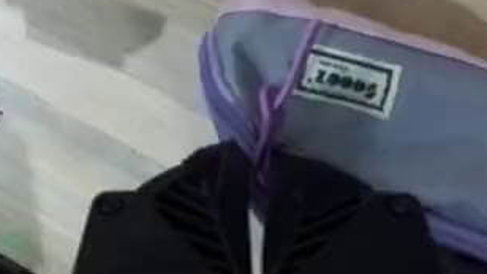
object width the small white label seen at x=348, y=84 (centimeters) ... 2.0
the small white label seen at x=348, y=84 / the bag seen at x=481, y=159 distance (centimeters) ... 5.6
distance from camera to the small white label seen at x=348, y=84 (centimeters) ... 21.6
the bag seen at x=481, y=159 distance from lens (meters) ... 0.213
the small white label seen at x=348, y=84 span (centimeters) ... 3.6
